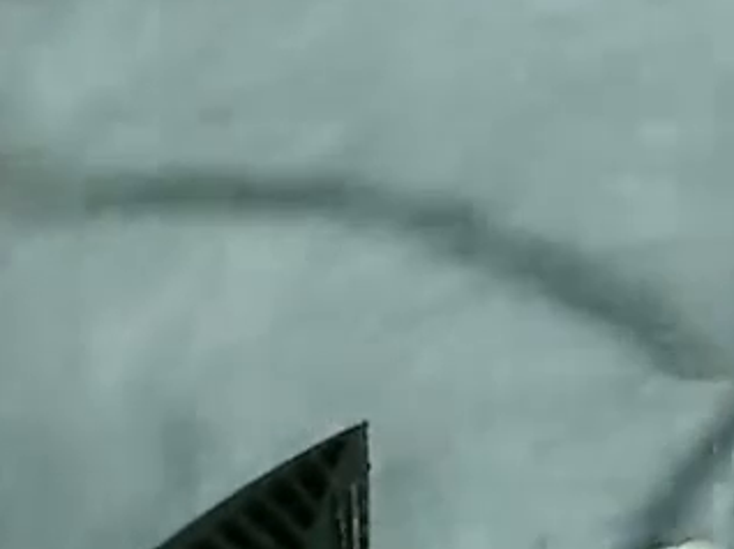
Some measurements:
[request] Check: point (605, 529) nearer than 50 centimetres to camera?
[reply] yes
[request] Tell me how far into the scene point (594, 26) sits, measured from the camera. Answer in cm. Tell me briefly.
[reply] It's about 16.1 centimetres away.
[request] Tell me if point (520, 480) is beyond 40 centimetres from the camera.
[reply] no
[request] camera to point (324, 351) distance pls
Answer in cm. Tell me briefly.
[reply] The depth is 18.5 centimetres.
